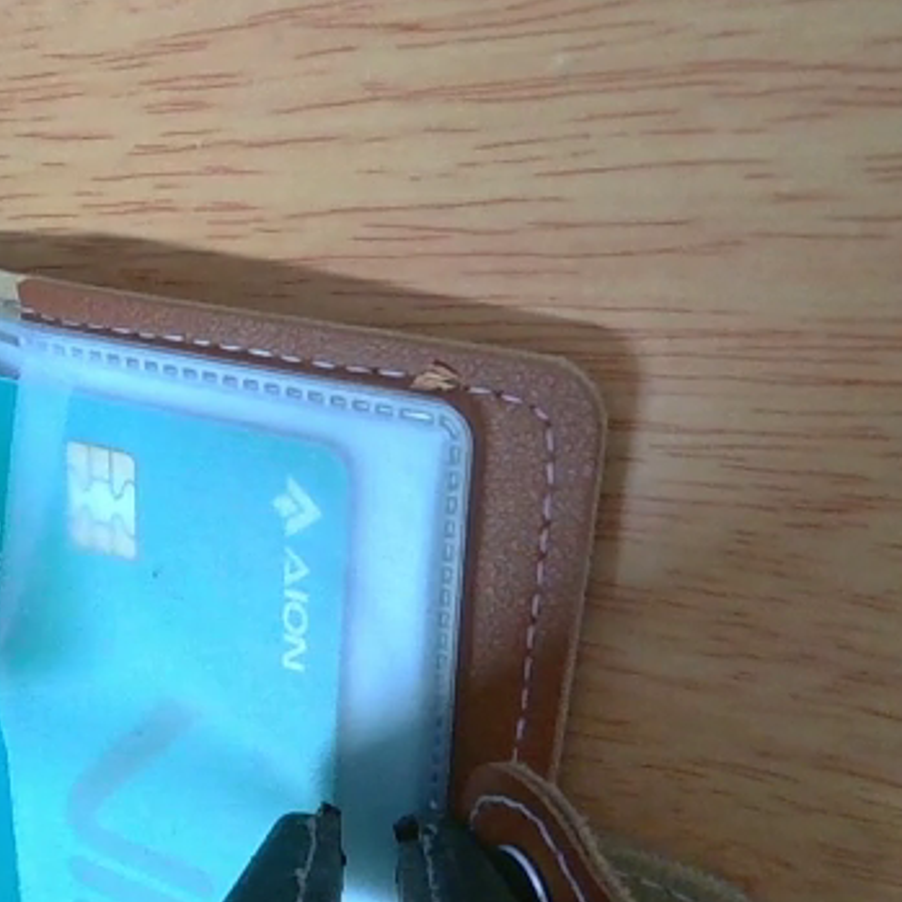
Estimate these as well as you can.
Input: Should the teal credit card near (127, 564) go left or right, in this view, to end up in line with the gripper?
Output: right
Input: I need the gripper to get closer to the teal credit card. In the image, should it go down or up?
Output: up
